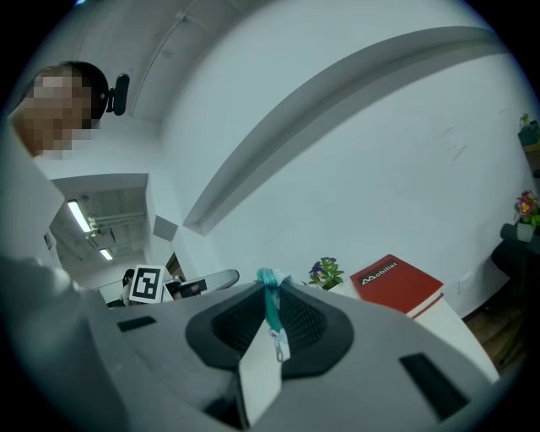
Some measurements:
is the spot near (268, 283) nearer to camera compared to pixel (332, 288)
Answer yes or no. yes
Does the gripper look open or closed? The gripper looks closed.
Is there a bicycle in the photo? No, there isn't one.
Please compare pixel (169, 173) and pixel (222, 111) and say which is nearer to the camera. pixel (222, 111)
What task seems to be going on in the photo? A hand-held gripper seems to be picking up or moving a small teal and white item.
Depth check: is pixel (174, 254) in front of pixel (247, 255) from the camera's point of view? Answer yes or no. no
